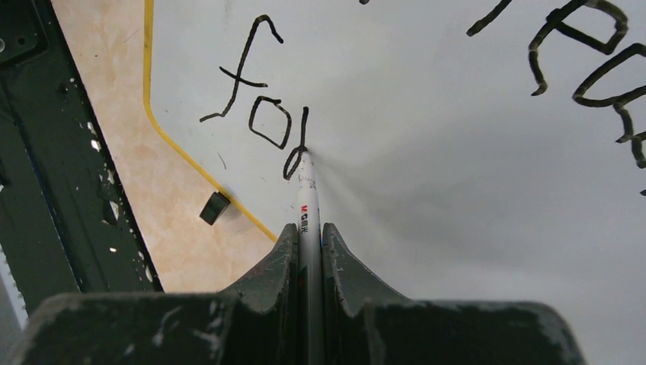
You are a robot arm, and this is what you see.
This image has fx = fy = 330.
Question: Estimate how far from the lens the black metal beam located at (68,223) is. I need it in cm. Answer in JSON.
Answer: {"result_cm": 29}

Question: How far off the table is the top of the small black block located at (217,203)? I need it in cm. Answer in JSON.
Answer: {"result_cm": 4}

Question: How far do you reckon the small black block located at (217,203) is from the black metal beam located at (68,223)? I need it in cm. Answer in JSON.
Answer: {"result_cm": 16}

